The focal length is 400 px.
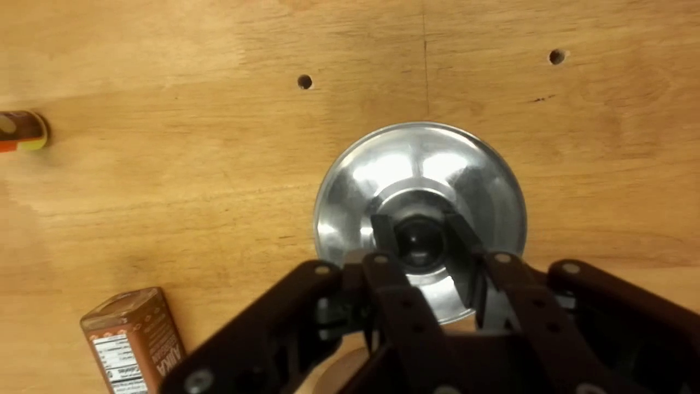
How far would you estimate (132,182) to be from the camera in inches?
11.77

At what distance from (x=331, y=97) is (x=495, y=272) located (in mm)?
181

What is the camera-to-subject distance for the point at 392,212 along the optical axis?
0.564ft

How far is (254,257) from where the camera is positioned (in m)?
0.303

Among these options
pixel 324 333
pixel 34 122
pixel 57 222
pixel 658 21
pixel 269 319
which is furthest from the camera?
pixel 57 222

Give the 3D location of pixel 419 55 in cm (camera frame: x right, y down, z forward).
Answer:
(4.3, -9.2, 25.7)

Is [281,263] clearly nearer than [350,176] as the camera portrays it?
No

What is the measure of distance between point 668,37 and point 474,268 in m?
0.215

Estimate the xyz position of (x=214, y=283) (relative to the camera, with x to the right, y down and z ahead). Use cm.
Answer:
(-10.6, 6.6, 31.2)

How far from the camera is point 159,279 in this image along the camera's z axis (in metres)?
0.316

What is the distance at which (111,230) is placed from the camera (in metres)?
0.310

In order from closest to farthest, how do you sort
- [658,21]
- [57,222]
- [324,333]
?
[324,333], [658,21], [57,222]

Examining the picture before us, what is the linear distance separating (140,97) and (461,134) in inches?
9.01

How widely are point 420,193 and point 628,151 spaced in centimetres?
17.2

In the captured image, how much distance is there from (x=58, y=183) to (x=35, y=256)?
68mm

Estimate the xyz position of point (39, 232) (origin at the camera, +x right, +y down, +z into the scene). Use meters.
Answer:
(-0.247, 0.026, 0.318)

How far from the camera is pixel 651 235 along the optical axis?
26.9 cm

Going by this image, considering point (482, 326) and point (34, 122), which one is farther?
point (34, 122)

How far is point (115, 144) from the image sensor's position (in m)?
0.293

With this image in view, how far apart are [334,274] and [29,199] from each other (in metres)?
0.313

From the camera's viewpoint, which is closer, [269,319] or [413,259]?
[269,319]

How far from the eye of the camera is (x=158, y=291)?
31.4 cm

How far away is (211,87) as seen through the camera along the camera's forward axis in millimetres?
276
